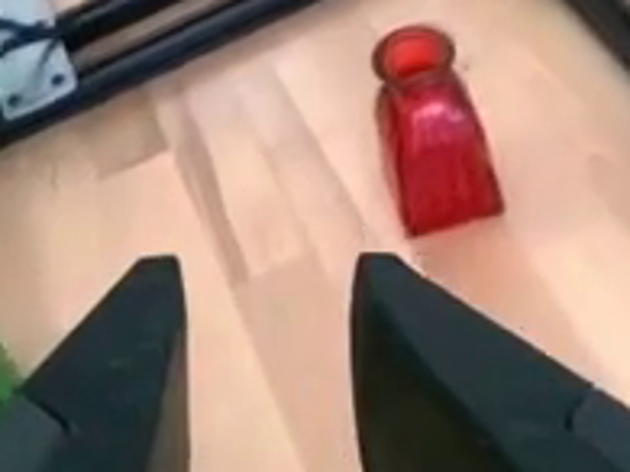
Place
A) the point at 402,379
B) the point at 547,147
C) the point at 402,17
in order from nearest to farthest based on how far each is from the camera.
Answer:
the point at 402,379 → the point at 547,147 → the point at 402,17

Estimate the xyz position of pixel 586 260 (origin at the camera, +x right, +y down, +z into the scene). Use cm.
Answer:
(12.8, 1.0, 53.4)

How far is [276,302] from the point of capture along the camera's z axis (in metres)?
0.556

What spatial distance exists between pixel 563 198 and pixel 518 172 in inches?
1.08

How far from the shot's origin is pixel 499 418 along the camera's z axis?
7.4 cm

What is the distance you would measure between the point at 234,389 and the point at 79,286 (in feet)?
0.379

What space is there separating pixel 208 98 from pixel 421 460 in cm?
57.1

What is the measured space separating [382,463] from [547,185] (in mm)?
480

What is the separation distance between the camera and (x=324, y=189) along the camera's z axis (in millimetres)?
587

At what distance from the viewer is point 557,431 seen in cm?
7.3

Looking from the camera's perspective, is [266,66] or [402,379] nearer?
[402,379]

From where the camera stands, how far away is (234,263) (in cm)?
57.4

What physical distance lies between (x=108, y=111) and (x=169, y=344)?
586mm

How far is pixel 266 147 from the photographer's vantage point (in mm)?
612

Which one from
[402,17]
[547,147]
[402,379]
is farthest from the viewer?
[402,17]

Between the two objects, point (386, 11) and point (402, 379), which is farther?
point (386, 11)

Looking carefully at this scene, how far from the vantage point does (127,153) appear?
630 millimetres

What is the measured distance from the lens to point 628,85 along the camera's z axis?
0.583 m

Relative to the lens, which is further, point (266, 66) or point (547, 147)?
point (266, 66)

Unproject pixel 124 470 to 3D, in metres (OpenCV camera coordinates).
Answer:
(-0.012, 0.014, 0.065)

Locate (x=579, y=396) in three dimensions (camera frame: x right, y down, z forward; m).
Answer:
(0.018, 0.011, 0.079)

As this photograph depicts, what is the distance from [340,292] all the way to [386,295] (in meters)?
0.456

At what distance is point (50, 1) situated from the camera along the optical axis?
710mm
